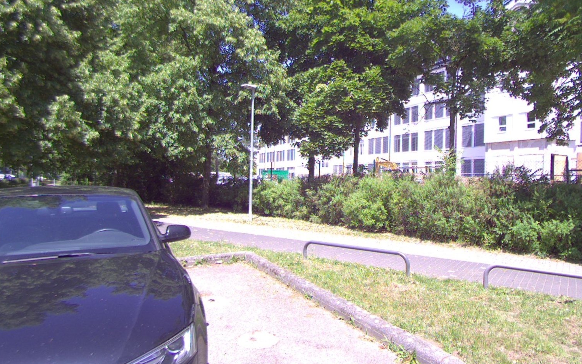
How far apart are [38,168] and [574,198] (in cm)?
1237

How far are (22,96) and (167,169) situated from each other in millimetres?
15624

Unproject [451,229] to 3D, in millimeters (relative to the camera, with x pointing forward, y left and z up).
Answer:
(9450, -4094, -1155)

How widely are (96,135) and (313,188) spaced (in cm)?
693

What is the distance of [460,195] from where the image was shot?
933 centimetres

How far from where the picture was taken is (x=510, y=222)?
27.7 feet

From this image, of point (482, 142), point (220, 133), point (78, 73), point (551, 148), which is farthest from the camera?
point (482, 142)

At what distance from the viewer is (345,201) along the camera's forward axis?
451 inches

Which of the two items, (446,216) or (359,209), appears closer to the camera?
(446,216)

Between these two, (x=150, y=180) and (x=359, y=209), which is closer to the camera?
(x=359, y=209)

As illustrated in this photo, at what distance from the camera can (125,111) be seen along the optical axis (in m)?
10.8

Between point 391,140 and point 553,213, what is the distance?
54.0 meters

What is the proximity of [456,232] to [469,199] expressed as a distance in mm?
913

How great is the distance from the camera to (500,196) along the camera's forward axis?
8.63 metres

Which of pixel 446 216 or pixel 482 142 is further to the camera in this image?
pixel 482 142

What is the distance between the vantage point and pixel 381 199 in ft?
35.9

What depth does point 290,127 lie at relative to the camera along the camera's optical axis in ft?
51.0

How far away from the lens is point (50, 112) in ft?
30.6

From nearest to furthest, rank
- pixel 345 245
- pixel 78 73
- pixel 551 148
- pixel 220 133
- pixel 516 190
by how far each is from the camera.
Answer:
pixel 345 245 < pixel 516 190 < pixel 78 73 < pixel 220 133 < pixel 551 148

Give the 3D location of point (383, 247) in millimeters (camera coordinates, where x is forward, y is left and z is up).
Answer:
(8243, -2032, -1379)

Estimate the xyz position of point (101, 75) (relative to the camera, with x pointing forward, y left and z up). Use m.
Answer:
(11.04, 5.28, 2.86)

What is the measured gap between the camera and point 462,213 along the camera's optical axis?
30.3 feet

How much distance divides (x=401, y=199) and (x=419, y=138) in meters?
47.8
